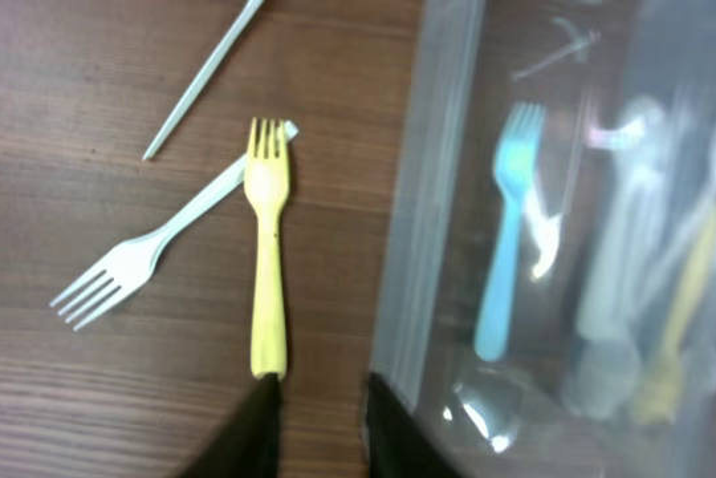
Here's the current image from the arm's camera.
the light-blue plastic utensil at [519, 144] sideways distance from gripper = 12.0 cm to the right
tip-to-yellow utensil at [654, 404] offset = 22.6 cm to the right; 15.8 cm down; 14.3 cm forward
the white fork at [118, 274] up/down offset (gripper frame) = 5.7 cm down
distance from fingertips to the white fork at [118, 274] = 19.8 cm
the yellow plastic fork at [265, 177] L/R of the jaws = left
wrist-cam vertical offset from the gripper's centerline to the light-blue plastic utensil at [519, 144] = 0.8 cm up
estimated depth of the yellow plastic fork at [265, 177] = 25.0 cm
